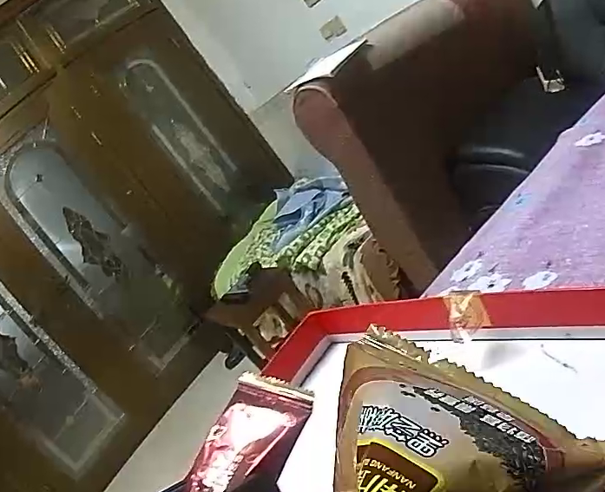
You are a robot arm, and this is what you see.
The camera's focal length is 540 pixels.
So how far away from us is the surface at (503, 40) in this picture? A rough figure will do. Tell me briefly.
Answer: Approximately 5 ft.
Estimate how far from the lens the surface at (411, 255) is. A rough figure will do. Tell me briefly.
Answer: About 5 ft.
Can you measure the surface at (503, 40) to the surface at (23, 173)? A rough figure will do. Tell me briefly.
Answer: About 8 ft, straight-line.
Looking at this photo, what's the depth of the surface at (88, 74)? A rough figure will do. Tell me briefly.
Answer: Roughly 10 ft.
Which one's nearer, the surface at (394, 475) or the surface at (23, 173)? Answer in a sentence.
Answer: The surface at (394, 475) is the nearer one.
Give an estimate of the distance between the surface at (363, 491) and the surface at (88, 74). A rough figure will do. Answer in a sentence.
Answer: I get 11 ft.
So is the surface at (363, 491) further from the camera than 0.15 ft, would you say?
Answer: Yes.
